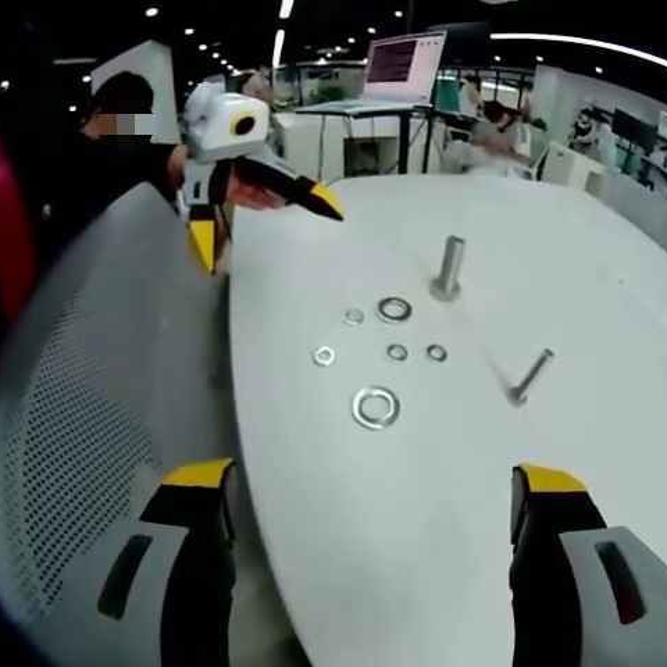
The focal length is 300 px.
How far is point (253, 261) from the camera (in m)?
0.356
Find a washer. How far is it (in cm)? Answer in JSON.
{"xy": [371, 392], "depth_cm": 22.9}
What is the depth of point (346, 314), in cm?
28.7
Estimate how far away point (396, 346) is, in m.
0.260
